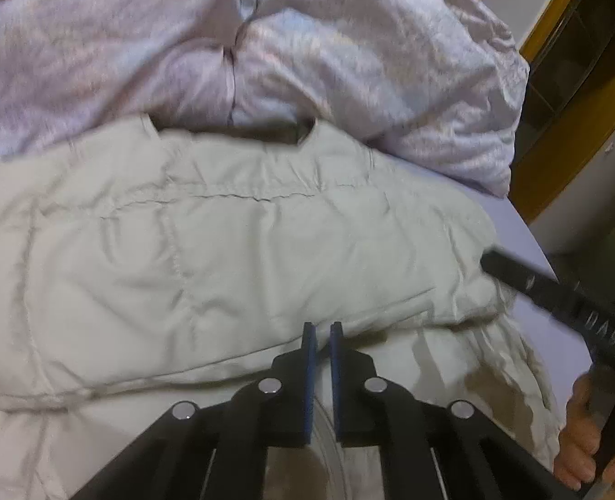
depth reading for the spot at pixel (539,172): 114.2 cm.
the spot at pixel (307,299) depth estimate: 15.5 cm.
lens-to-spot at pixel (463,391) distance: 16.5 cm.
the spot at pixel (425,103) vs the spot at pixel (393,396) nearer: The spot at pixel (393,396).
